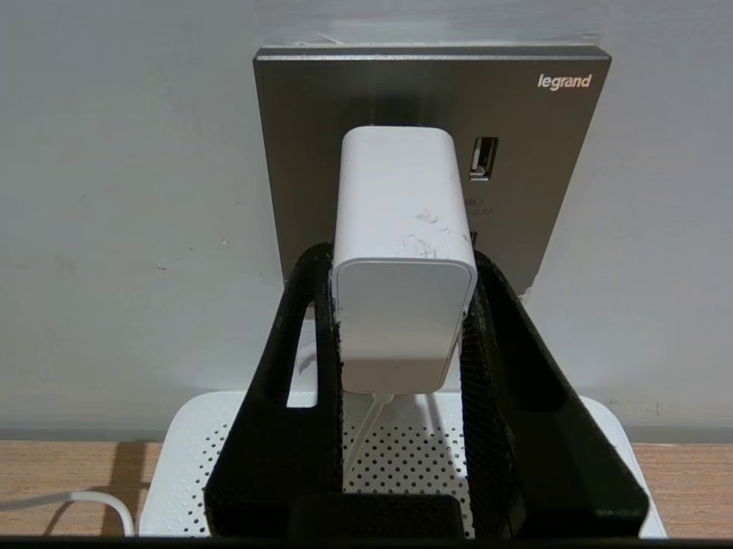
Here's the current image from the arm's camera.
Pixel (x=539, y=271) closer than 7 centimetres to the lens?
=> no
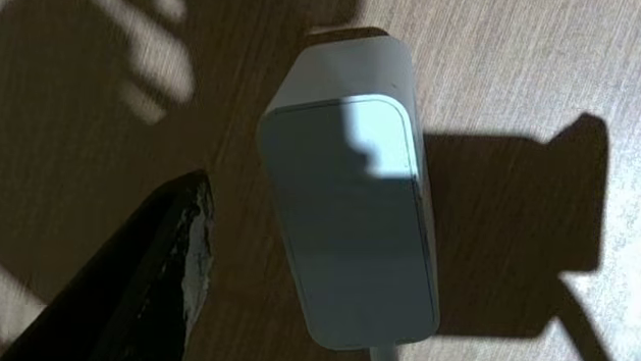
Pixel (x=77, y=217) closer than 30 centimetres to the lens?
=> yes
